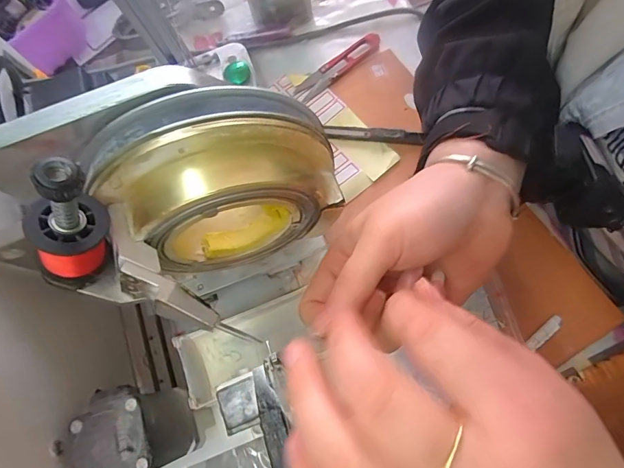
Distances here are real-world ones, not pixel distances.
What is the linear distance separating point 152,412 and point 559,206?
0.848 feet

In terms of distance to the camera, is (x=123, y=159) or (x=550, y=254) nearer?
(x=123, y=159)

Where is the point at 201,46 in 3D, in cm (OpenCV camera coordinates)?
(-11.4, -19.7, 43.3)

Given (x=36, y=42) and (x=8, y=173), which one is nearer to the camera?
(x=8, y=173)

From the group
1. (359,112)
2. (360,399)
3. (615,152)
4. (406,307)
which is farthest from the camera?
(359,112)

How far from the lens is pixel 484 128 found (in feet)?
0.71

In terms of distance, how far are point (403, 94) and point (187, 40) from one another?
0.23m

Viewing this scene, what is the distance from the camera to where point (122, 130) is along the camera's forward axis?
167 mm

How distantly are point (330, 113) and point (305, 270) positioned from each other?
0.16m

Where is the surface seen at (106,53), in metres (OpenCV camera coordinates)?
(-0.218, -0.194, 0.451)

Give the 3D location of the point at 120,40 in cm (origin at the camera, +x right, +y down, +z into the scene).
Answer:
(-19.9, -20.3, 44.1)

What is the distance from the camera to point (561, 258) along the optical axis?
1.035 ft

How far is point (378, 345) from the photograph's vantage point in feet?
0.43

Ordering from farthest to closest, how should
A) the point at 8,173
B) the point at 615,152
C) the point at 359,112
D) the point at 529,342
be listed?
the point at 359,112
the point at 529,342
the point at 615,152
the point at 8,173

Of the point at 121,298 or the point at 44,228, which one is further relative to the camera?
the point at 121,298

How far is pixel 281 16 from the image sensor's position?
0.41 metres

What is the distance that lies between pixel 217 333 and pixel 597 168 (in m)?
0.28

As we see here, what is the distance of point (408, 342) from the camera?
133 millimetres

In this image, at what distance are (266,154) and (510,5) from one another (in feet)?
0.61

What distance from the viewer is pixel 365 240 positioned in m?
0.20

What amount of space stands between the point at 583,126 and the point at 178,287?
0.814ft

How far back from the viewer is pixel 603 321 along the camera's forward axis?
0.962 feet

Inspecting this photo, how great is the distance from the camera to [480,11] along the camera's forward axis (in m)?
0.25
